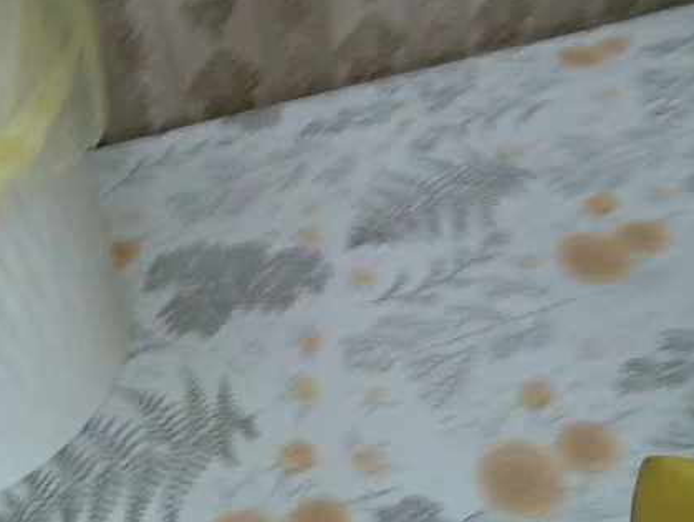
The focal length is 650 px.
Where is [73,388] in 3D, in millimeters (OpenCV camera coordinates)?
(-144, 67, 328)

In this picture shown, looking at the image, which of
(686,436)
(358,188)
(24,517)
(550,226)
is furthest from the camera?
(358,188)

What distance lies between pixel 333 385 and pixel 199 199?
204 millimetres

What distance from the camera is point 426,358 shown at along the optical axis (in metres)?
0.392

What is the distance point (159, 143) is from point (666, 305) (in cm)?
41.3

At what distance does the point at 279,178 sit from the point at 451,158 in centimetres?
13.9

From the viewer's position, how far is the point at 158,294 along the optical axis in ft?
1.432

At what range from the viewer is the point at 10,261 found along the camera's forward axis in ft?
0.789

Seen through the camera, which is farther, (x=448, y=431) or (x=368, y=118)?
(x=368, y=118)

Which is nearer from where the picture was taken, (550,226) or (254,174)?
(550,226)

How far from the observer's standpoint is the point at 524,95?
22.98 inches

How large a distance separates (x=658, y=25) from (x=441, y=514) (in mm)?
550

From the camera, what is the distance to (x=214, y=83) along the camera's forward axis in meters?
0.573

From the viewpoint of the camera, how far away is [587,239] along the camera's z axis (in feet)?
1.496

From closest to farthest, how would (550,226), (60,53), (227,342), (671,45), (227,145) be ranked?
(60,53) → (227,342) → (550,226) → (227,145) → (671,45)

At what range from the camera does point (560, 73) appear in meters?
0.604

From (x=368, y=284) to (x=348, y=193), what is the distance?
0.315 feet

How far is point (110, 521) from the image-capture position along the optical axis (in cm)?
32.6

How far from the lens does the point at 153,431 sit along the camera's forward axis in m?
0.362

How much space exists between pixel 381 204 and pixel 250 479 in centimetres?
23.2

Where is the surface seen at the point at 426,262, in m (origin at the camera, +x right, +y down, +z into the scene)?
(0.053, 0.001, 0.447)

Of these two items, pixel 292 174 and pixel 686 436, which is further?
pixel 292 174

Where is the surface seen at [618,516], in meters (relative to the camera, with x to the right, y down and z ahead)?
(0.132, 0.124, 0.324)
